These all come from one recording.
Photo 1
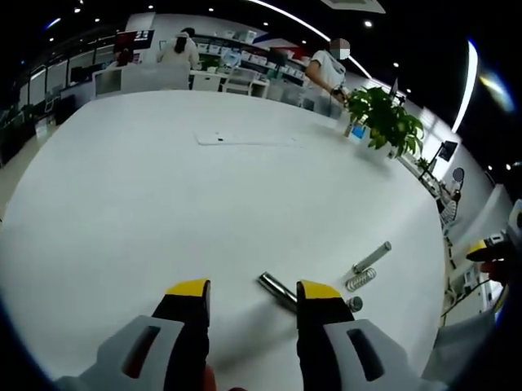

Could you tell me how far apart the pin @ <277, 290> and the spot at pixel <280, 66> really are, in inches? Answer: 176.4 inches
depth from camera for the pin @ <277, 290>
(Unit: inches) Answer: 5.4 inches
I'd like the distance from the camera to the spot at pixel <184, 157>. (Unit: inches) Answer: 9.9 inches
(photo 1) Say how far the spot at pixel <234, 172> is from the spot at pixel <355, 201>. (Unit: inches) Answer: 9.5 inches
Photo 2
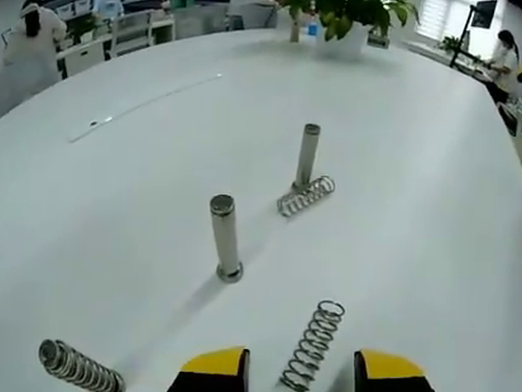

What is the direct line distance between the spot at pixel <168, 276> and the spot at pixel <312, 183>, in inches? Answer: 5.2 inches
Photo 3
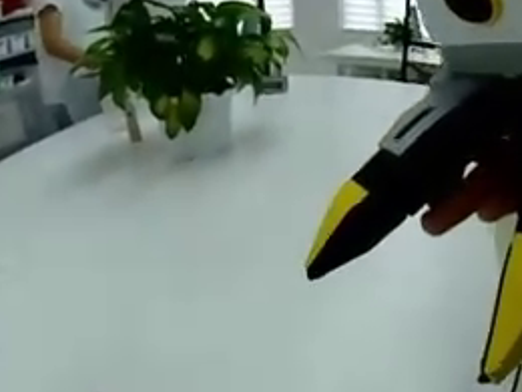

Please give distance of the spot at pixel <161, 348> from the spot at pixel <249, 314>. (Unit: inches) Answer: 3.4 inches
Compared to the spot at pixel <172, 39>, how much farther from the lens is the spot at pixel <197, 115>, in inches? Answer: 4.2 inches
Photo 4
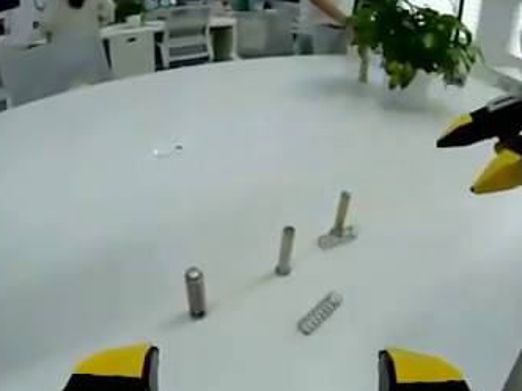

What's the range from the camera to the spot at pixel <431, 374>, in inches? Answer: 3.1 inches
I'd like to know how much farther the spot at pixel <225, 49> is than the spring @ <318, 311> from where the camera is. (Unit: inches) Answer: 105.0 inches
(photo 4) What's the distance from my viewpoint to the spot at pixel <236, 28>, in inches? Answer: 112.2 inches
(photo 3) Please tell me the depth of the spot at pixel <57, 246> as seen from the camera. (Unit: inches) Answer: 21.2 inches
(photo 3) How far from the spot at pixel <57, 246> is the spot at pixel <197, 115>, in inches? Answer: 13.5 inches
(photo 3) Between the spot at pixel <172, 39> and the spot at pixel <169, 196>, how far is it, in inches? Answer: 10.1 inches
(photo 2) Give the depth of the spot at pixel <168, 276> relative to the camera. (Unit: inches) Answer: 6.2 inches
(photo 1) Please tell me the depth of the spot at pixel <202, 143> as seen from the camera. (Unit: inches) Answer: 11.5 inches
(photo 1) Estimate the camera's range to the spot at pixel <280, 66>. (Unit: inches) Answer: 121.8 inches
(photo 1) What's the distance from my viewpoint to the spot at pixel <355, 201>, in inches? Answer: 12.1 inches
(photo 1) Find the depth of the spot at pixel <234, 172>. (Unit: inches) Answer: 10.1 inches
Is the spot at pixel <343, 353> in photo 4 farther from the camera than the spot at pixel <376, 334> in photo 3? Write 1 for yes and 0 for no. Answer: 0
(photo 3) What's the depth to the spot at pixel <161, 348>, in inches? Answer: 13.4 inches
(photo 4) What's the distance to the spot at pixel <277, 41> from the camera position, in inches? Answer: 127.7 inches
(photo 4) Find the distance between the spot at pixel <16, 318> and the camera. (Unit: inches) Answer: 10.2 inches
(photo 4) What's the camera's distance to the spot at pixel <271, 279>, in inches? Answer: 13.2 inches
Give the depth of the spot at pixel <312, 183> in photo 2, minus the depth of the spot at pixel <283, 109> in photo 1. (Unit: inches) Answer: -22.4 inches
